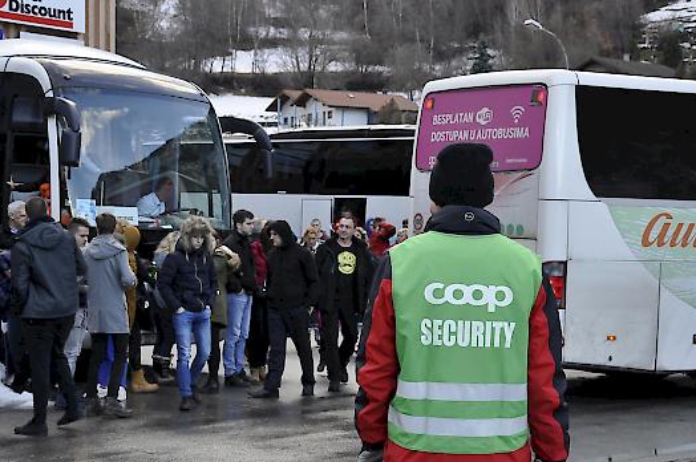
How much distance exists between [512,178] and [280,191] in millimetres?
20196

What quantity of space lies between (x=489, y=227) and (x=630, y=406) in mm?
9627

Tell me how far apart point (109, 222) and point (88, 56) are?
4864mm

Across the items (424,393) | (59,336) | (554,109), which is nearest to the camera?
(424,393)

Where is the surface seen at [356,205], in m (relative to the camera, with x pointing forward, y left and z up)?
(31.48, -0.20, 0.59)

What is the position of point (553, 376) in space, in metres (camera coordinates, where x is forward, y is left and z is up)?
(4.45, -0.66, -0.47)

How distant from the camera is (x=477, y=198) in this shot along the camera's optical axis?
4.52m

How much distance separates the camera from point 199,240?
1249 cm

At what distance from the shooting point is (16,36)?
26.9 meters

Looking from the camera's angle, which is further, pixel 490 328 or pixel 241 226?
pixel 241 226

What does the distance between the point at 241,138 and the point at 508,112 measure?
2071 centimetres

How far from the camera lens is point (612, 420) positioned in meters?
12.7

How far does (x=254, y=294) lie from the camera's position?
47.1 ft

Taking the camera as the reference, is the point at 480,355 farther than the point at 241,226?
No

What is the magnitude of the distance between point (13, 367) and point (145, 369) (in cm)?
216

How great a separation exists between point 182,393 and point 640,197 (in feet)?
15.9

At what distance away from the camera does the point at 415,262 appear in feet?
14.5

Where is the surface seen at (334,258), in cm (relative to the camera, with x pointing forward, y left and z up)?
(1422, 14, -28)

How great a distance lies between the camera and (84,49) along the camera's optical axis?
54.0 feet

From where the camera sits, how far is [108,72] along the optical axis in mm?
15224

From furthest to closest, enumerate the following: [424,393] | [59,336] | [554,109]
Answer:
[554,109], [59,336], [424,393]

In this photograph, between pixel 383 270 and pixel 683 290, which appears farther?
pixel 683 290

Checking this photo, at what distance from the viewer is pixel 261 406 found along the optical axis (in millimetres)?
12793
